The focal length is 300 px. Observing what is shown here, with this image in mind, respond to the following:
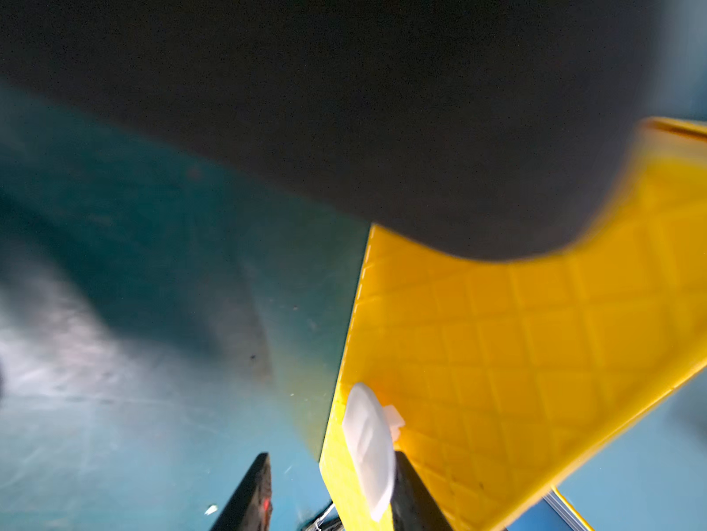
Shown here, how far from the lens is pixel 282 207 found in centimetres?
7.2

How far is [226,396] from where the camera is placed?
9.5 cm

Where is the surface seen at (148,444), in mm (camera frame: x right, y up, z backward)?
(-65, -52, -85)

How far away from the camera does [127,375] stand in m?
0.070

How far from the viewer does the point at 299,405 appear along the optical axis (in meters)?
0.124

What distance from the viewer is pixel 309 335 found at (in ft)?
0.339

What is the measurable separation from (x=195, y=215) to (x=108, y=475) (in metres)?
0.085

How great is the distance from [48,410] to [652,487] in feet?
2.690

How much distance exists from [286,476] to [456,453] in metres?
0.113

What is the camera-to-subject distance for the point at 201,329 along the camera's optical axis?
7.6 cm

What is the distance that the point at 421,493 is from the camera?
0.072 meters

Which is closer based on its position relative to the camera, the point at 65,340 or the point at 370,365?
the point at 65,340

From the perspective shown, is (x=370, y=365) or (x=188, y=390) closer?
(x=188, y=390)

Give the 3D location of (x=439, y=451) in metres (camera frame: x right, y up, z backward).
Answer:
(0.025, -0.052, -0.088)

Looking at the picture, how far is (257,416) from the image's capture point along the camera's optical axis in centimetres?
11.1

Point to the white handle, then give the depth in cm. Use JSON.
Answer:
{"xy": [367, 450], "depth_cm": 9.3}

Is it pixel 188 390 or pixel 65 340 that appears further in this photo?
pixel 188 390

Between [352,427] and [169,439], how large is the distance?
2.42 inches
